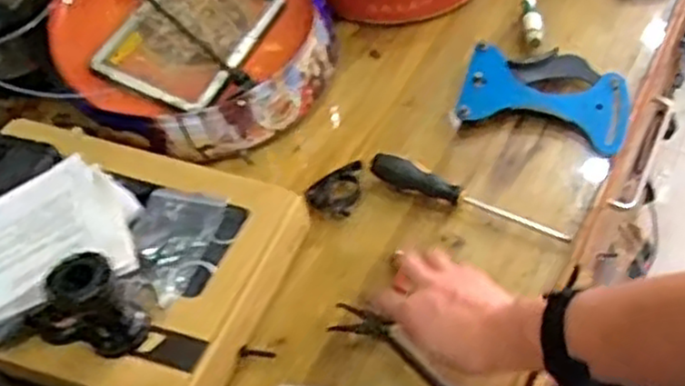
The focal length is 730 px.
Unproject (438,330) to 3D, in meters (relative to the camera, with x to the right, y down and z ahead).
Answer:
(0.075, 0.106, 0.565)

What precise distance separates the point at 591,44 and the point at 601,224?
403 mm

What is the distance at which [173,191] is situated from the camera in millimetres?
745

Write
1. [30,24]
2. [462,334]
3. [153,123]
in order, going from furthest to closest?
[30,24] → [153,123] → [462,334]

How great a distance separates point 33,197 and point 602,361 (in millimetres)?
495

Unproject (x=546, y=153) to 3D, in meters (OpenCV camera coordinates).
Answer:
(0.224, -0.044, 0.777)

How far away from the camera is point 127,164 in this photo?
2.560 ft

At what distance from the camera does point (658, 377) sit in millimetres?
431

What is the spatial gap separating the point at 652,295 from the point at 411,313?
21.5 cm

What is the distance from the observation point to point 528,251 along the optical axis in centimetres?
72.4

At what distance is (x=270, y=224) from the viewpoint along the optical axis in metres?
0.734

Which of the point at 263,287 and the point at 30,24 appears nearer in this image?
the point at 263,287

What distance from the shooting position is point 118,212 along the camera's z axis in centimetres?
69.2

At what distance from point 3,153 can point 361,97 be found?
37.0cm

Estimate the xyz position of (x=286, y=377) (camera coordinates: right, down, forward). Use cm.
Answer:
(-4.4, 16.2, 67.8)

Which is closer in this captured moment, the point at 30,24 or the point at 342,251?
the point at 342,251

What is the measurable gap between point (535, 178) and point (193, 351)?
371mm

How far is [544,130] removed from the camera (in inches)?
31.22

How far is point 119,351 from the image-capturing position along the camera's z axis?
26.19 inches

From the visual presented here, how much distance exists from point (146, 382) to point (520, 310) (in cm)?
30.8

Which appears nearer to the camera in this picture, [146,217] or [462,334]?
[462,334]

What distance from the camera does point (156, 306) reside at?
2.237ft

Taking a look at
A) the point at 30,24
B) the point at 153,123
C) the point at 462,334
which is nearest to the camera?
the point at 462,334
